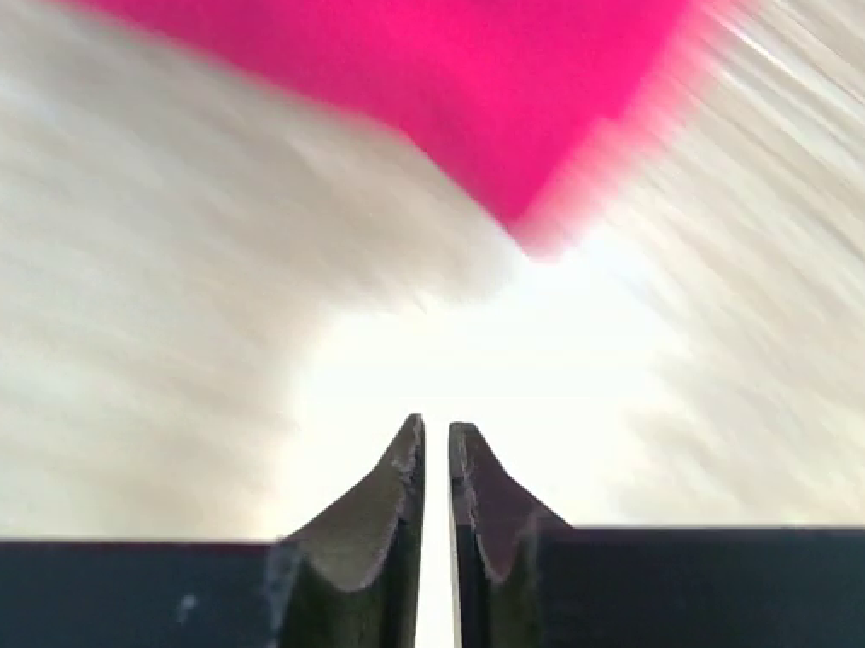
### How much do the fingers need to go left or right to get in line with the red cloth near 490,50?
12 millimetres to the right

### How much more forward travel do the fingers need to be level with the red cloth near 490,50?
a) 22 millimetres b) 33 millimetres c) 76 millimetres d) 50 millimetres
c

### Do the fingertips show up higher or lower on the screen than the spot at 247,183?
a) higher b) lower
b

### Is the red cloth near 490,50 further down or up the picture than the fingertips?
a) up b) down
a

